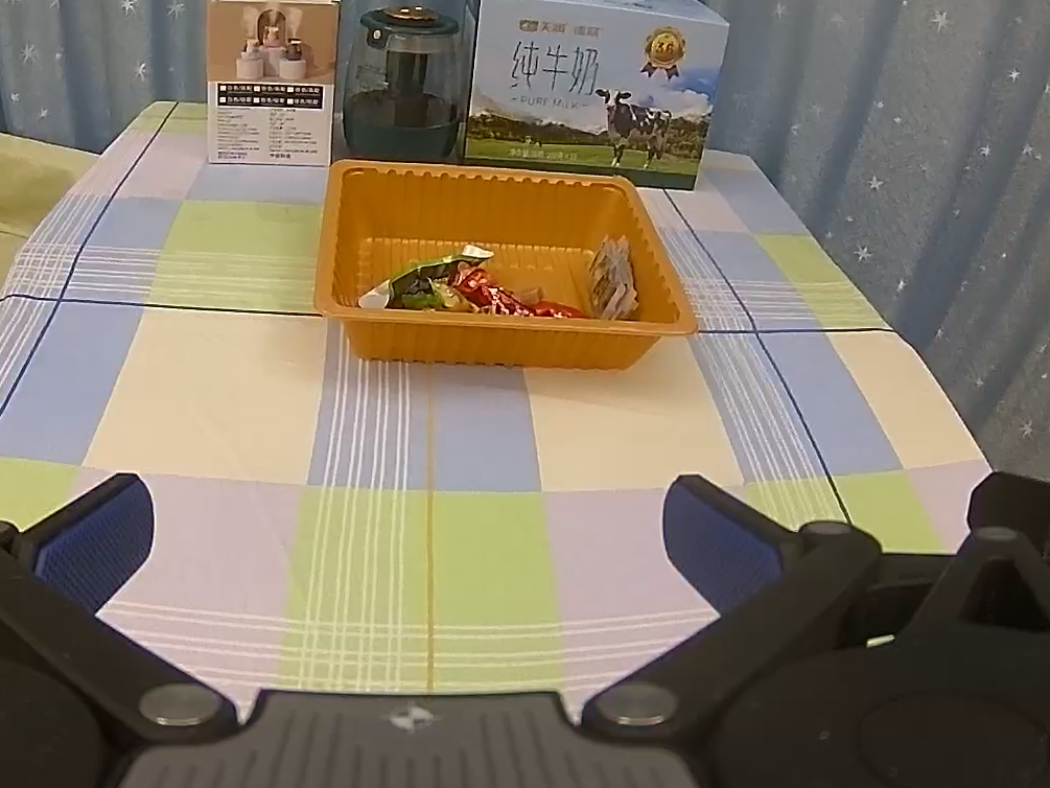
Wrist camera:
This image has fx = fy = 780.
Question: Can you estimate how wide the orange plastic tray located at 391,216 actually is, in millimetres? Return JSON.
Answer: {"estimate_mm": 275}

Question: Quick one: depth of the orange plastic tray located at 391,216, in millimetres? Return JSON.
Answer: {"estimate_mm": 694}

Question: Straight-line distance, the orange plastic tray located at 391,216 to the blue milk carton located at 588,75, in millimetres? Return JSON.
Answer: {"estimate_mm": 277}

